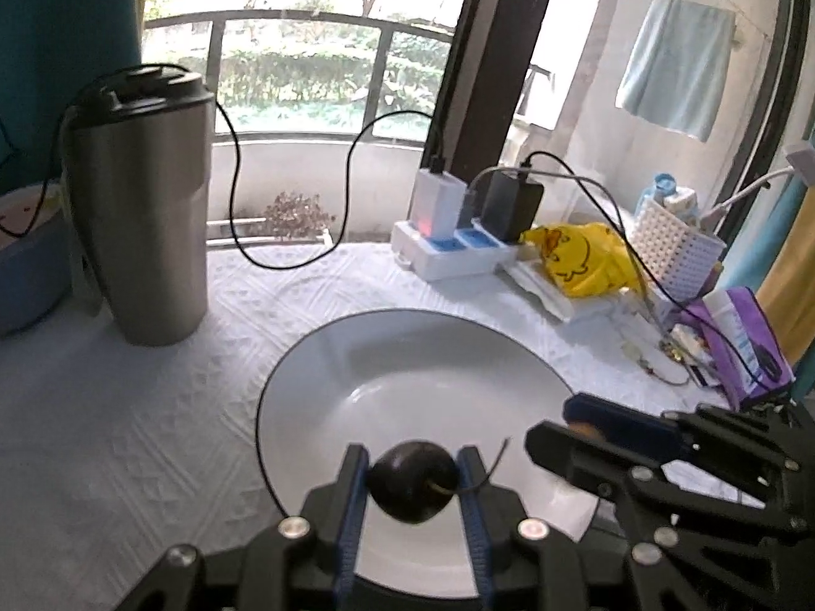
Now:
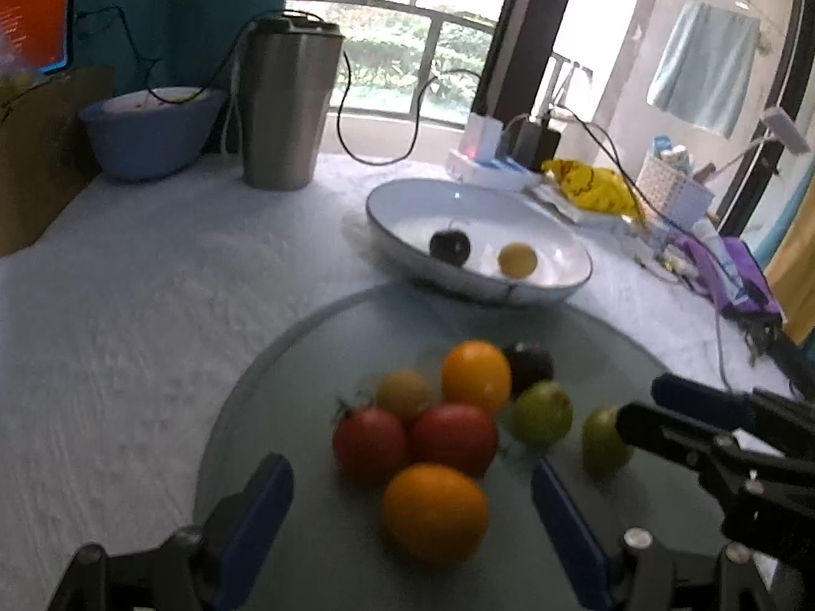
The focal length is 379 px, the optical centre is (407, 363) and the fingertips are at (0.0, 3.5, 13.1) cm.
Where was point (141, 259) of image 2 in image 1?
[9, 506]
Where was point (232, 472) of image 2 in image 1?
out of view
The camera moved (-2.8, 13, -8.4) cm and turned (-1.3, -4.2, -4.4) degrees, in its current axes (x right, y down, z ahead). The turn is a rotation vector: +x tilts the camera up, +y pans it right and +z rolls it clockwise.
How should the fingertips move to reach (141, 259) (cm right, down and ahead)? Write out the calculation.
In image 1: (9, 506)
Lens distortion: too large to triangulate
Depth ≈ 20.4 cm
Right of the camera ≈ -18.0 cm
Down from the camera ≈ -7.1 cm
Offset = (right, down, depth) - fingertips = (-18.0, -7.1, 20.4) - (0.0, 3.5, 13.1) = (-18.0, -10.6, 7.3) cm
Between the fingers? no
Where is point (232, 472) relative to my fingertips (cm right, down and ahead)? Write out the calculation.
In image 1: out of view, so can't triangulate
Depth ≈ 13.2 cm
Right of the camera ≈ -6.8 cm
Down from the camera ≈ 4.2 cm
Offset = (right, down, depth) - fingertips = (-6.8, 4.2, 13.2) - (0.0, 3.5, 13.1) = (-6.8, 0.7, 0.1) cm
Between the fingers? no
